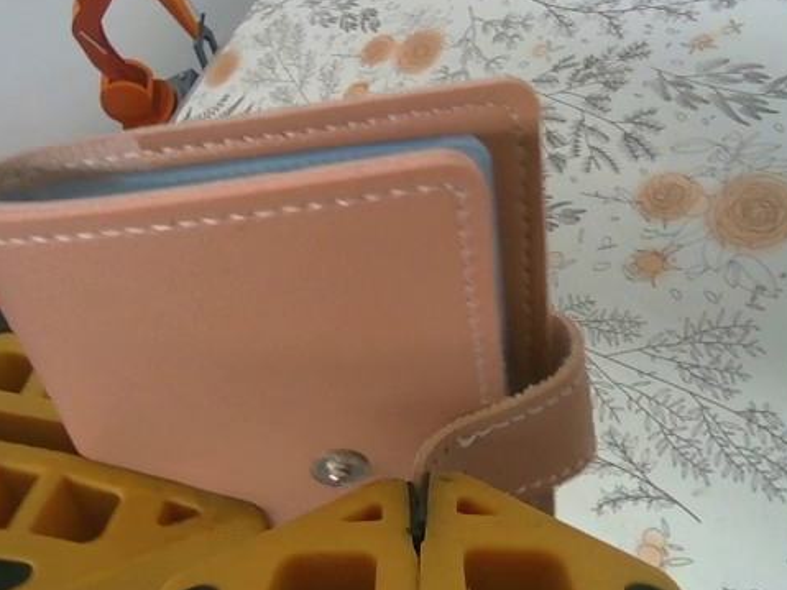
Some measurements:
If you want to line up with the strap, is it a left or a right move? Tell me briefly.
The strap is positioned to the gripper's right.

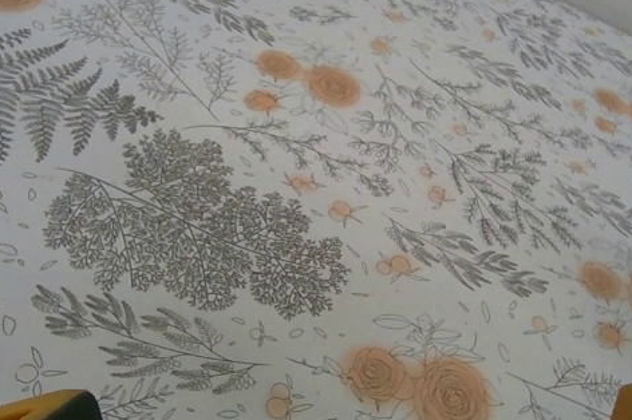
If you want to line up with the floral cloth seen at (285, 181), is it a left or a right move? Tell me briefly.
The floral cloth is positioned to the gripper's left.

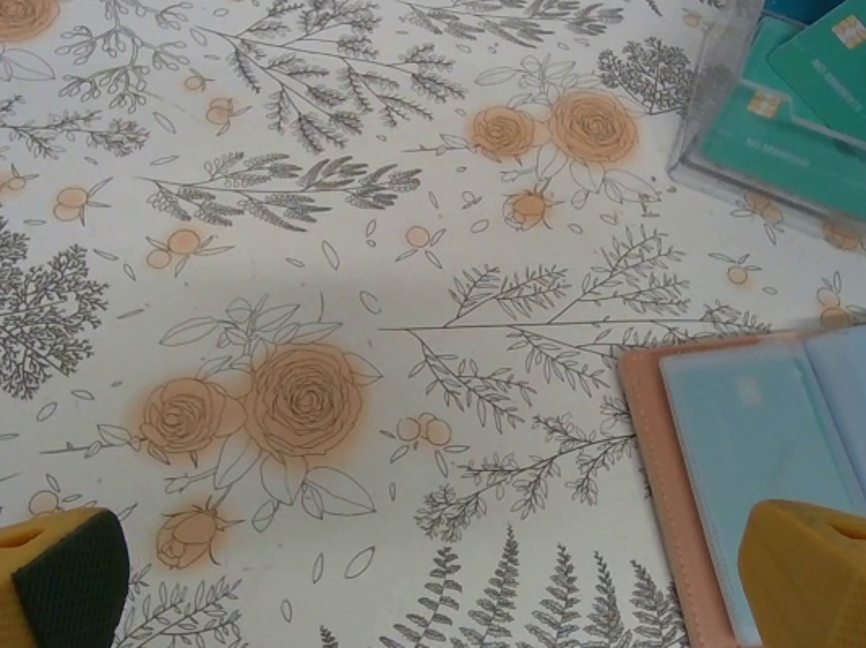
If you want to line up with the fern-and-flower printed table cloth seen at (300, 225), is it a left or a right move? Answer in a sentence.
The fern-and-flower printed table cloth is positioned to the gripper's left.

